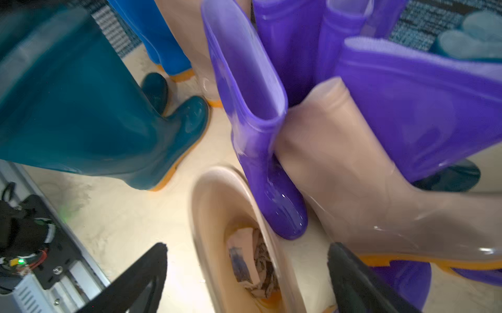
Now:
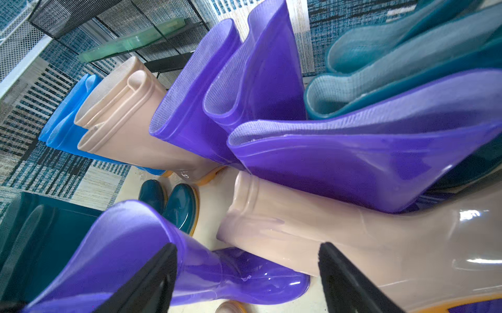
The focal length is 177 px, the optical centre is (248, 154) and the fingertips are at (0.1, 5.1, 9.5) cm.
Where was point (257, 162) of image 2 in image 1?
[357, 77]
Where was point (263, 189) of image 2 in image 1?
[348, 103]
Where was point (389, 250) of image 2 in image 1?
[391, 203]
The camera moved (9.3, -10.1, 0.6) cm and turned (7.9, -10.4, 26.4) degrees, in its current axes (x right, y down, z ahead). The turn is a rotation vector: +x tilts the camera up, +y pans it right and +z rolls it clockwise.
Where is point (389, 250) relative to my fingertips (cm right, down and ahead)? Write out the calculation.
Same point in image 1: (391, 203)
Lens distortion: small
Without the rotation = (391, 203) rotated by (-7.9, 10.4, -26.4) degrees = (474, 148)
Disparity in y = 148 − 250 = -102 px
Pixels from centre = 148 − 154 = -6 px
Depth = (focal length × move down − pixels from centre × move ahead) ÷ disparity = (177 × (-10.1) − (-6) × 0.6) ÷ (-102) = (-1787.7 − (-3.6)) ÷ (-102) = -1784.1 ÷ (-102) = 17.5 cm
Right of the camera ≈ 14.1 cm
Down from the camera ≈ 8.9 cm
Offset = (right, down, depth) − fingertips = (14.1, 8.9, 17.5) − (0.1, 5.1, 9.5) = (14.0, 3.8, 8.0) cm
Would closing now pinch that exact spot? no
